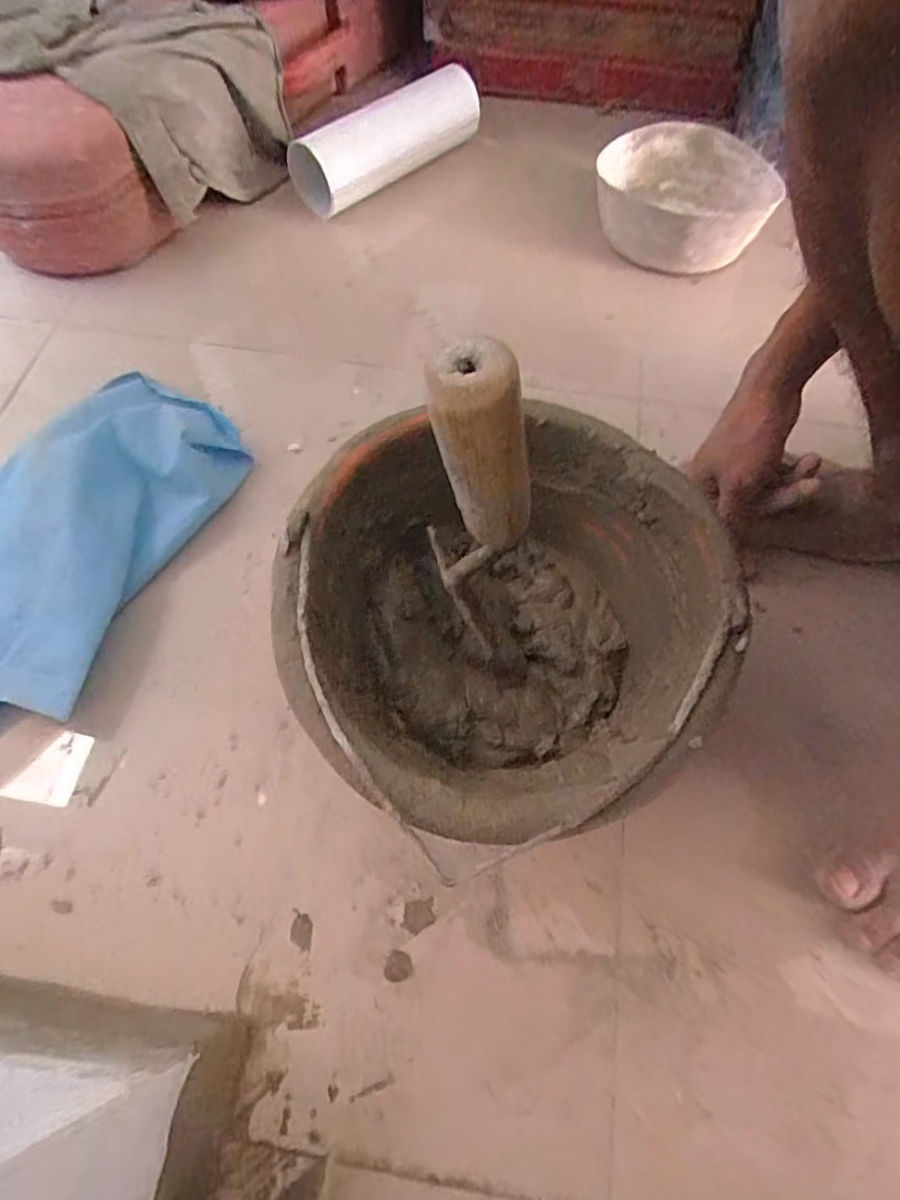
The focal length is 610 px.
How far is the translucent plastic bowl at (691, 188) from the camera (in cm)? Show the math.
Edge pixels: (597, 197), (784, 197)
Actual size ≈ 21.3 cm
Size in the image = 784 - 597 = 187 px
Distance from the camera = focal length * actual size / size in the image = 610 * 21.3 / 187 = 69.5 cm
